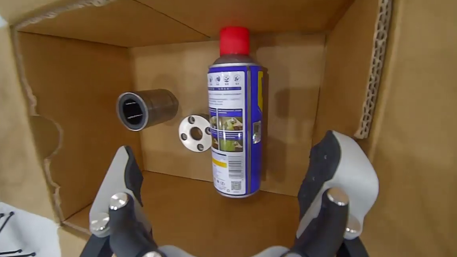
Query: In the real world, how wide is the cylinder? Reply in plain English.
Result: Just about 4.7 cm.
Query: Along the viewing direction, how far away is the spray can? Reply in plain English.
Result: Close to 20.3 cm.
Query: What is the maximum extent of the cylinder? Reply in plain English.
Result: Roughly 8.3 cm.
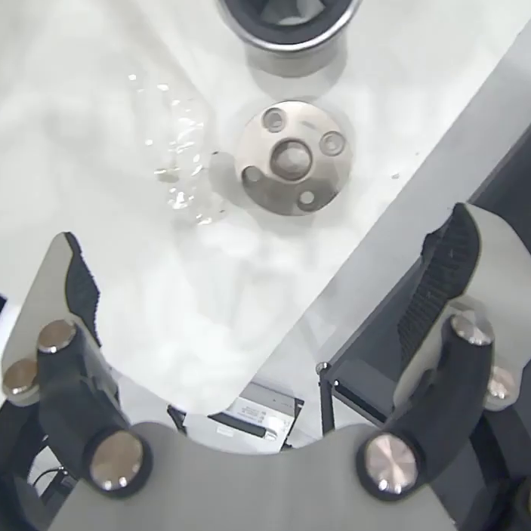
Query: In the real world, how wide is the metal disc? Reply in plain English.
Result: Just about 5.5 cm.
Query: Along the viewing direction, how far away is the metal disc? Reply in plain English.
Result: Close to 17.6 cm.
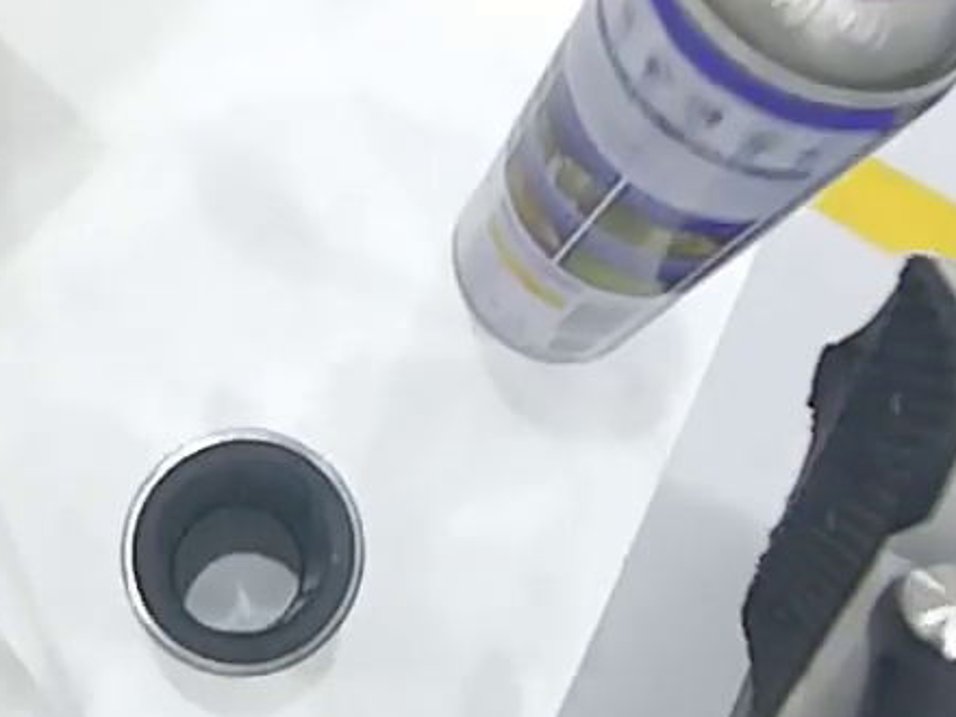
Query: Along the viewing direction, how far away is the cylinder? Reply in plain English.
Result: Close to 28.4 cm.
